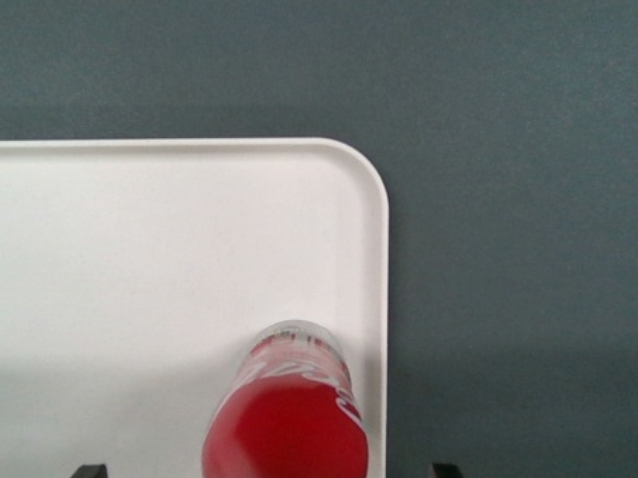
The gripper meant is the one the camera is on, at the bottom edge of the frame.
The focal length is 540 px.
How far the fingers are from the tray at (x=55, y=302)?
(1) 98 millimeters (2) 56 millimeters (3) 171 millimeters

(3)

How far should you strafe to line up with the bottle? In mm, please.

Right 6 millimeters.

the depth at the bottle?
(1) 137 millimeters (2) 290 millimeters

(1)

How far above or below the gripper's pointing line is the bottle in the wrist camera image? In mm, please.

Up 12 millimeters.

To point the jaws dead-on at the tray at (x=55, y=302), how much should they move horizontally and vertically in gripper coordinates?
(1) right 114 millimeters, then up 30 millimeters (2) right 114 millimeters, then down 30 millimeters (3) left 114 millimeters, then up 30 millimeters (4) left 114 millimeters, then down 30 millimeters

(3)

